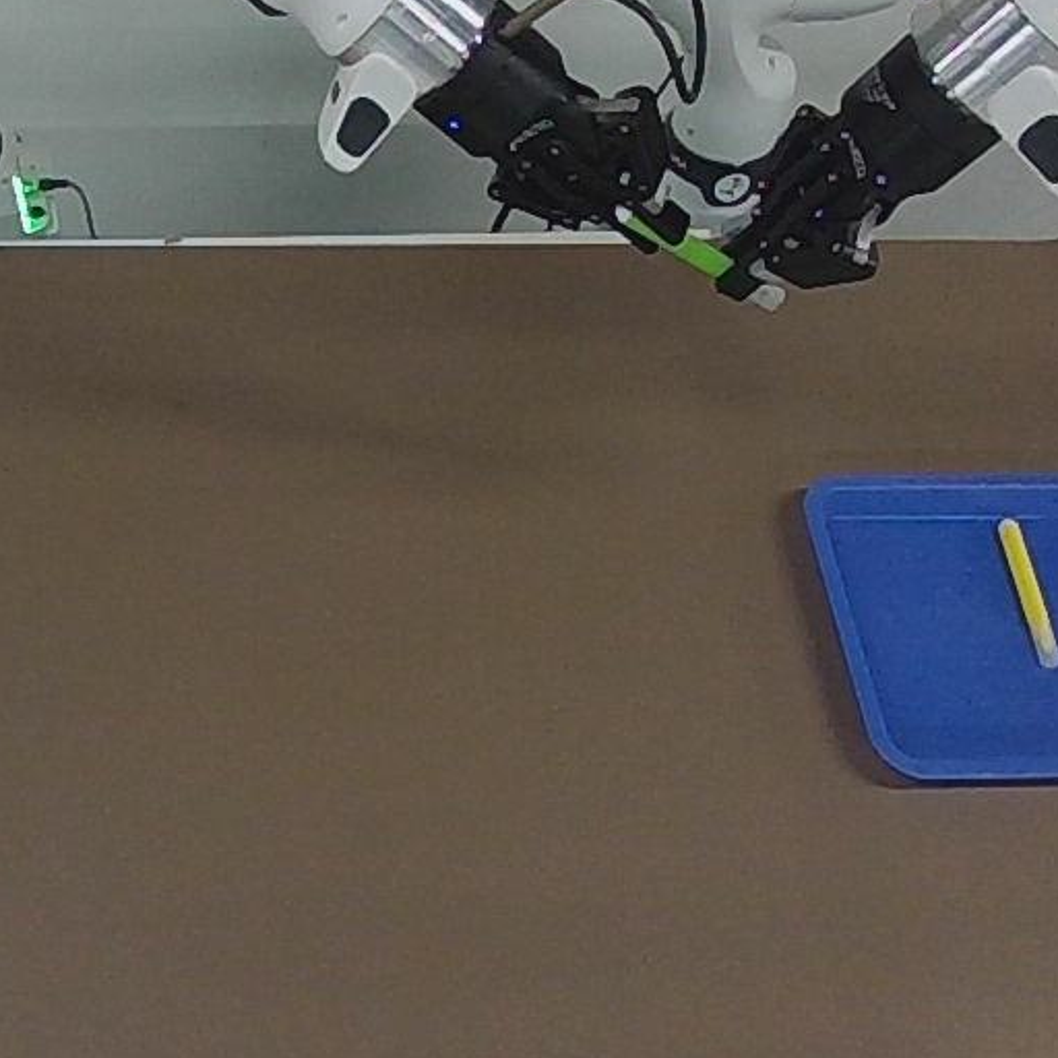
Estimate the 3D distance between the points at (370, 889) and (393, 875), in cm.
1.9
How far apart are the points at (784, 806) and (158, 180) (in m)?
1.42
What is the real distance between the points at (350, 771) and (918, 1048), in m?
0.41
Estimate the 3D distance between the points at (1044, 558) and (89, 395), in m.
0.81
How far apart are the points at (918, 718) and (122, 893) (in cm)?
59.9
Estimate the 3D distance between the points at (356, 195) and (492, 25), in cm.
139.0
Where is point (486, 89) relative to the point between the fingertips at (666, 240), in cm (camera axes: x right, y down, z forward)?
-12.0, -6.1, -9.7
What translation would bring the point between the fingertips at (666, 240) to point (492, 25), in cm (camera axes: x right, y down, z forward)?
-11.8, -9.2, -10.4
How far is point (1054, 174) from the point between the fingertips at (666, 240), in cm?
21.3
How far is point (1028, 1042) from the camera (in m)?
0.82
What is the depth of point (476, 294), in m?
1.21
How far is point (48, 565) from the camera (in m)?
1.02
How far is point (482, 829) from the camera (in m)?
0.90
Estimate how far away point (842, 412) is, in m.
1.13
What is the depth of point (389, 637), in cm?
99.1
